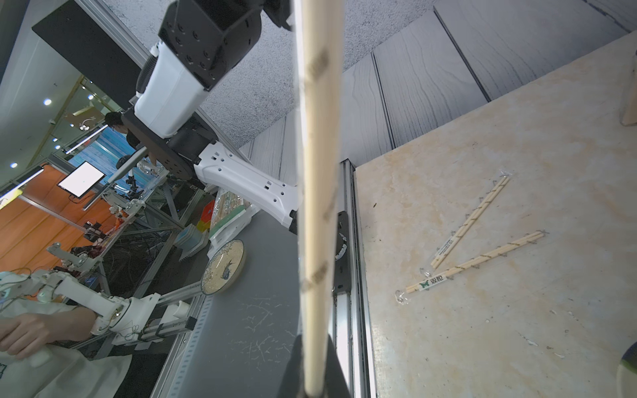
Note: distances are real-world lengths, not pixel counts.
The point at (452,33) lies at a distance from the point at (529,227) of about 38 cm.
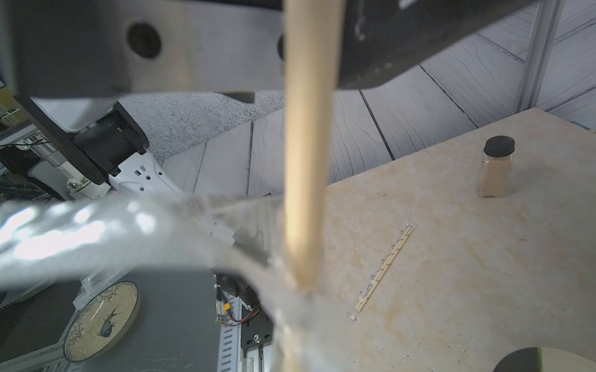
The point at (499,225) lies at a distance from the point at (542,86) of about 41 cm.
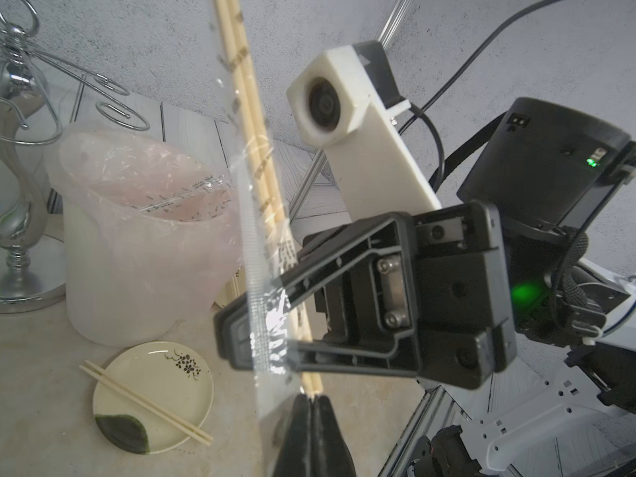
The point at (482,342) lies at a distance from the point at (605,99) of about 72 cm.
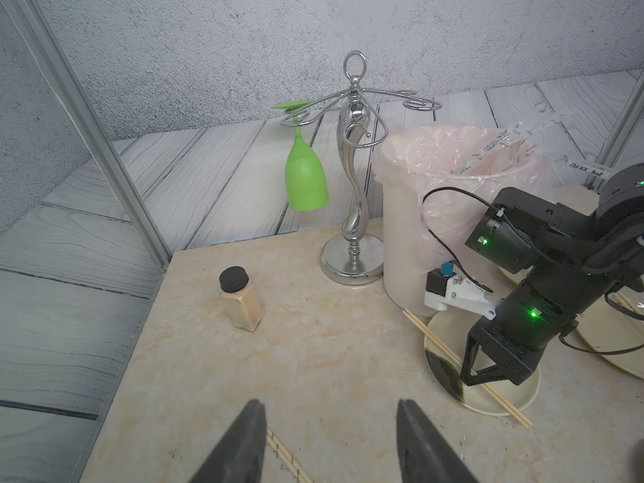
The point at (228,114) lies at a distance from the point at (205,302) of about 35 cm.
